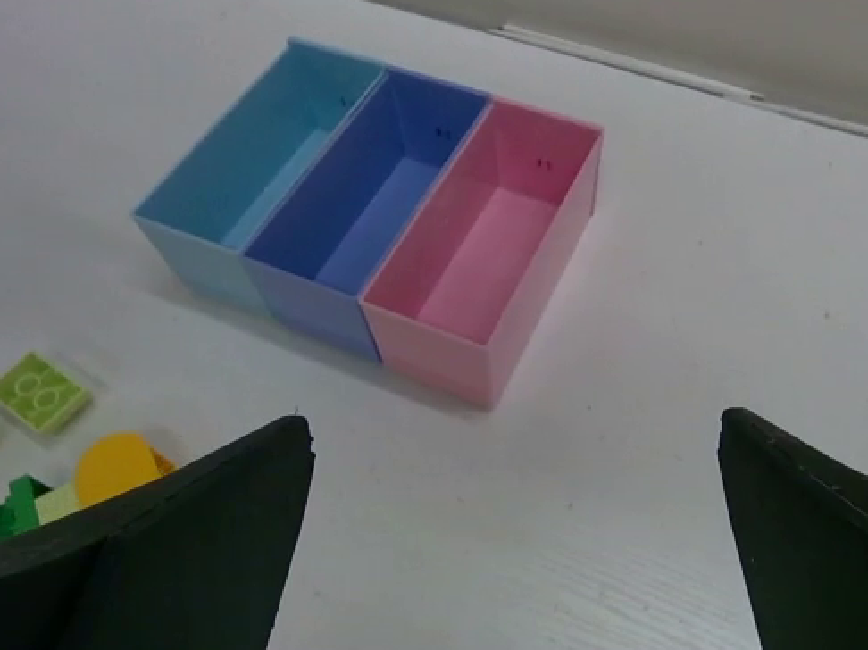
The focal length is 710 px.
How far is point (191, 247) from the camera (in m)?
0.390
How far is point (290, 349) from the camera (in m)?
0.428
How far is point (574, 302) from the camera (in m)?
0.446
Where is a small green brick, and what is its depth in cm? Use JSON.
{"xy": [38, 393], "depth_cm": 39.0}
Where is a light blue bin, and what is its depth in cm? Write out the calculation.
Pixel: (200, 218)
Edge pixels: (189, 286), (307, 43)
Span in pixels = √((307 − 189)² + (286 − 43)²) = 270 px
Real span ≈ 17.7 cm
Distance = focal length × real span / span in pixels = 710 × 17.7 / 270 = 46.5 cm
